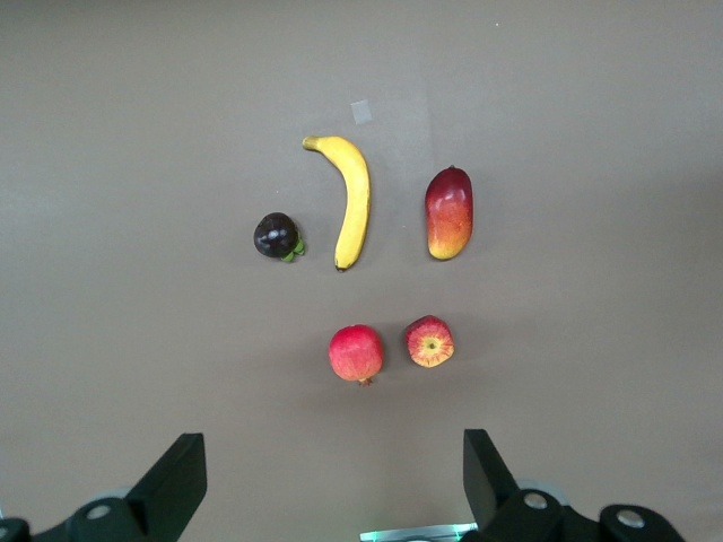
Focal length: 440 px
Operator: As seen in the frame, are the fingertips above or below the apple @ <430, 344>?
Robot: Below.
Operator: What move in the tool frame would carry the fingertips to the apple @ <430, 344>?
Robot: 9.7 cm to the right / 6.6 cm down / 41.5 cm forward.
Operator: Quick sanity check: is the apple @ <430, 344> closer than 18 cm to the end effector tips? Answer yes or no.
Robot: No.
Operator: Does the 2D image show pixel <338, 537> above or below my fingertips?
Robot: Below.
